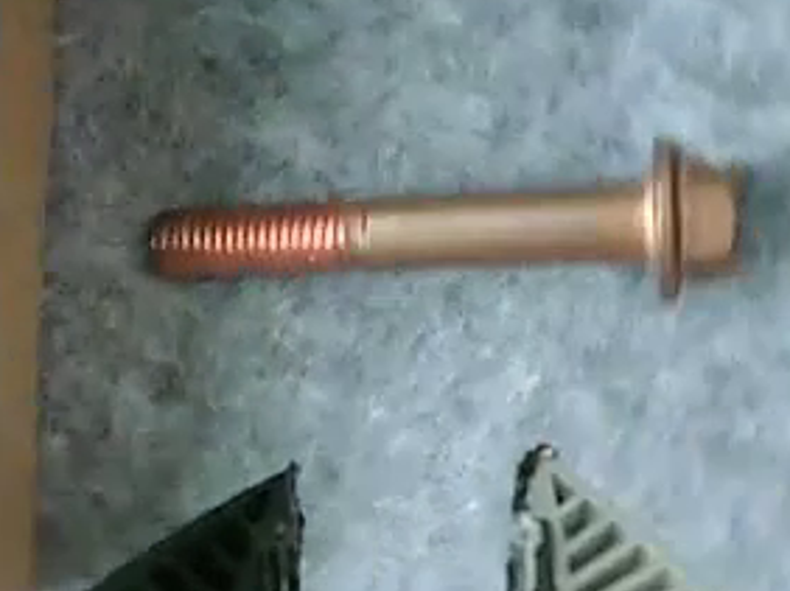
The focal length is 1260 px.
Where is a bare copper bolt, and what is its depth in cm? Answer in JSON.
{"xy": [668, 225], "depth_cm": 14.8}
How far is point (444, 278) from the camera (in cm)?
16.9
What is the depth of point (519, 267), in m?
0.17
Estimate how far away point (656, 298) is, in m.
0.17
